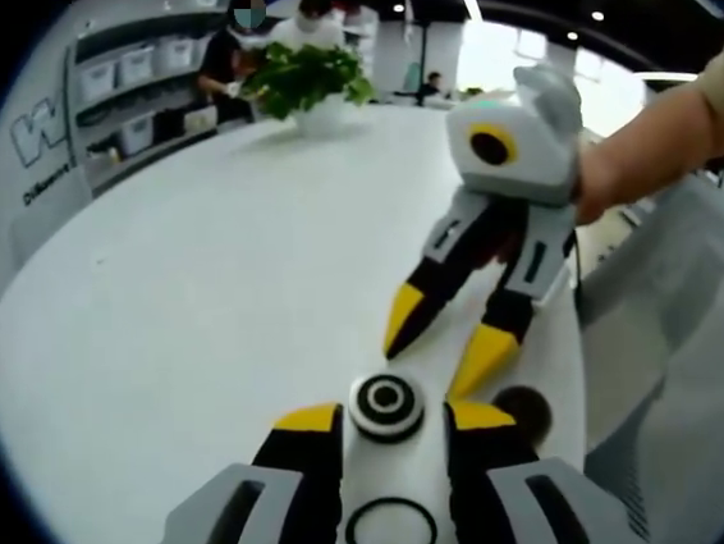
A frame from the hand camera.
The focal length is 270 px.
Which one is deeper in the image, the spot at (331, 132) or the spot at (479, 292)?
spot at (331, 132)
Could you estimate how far the spot at (321, 268) is from the camera? In cm, please. Leave out the unit.
24.7
Camera distance of the spot at (540, 432)? In cm, please. Leave out the unit.
10.8
The spot at (310, 228): how much farther than the spot at (555, 438)? In cm, please. Leave out the unit.
18.7
How distant is the spot at (186, 124) from the spot at (310, 228)? In cm, please. Leave out the unit.
212.9
From the camera, how far is the spot at (186, 124)? In cm, please. Leave out the unit.
156.2
Estimate the true distance between the spot at (555, 438) and the spot at (321, 268). In cm, please. Leave out the unit.
23.2
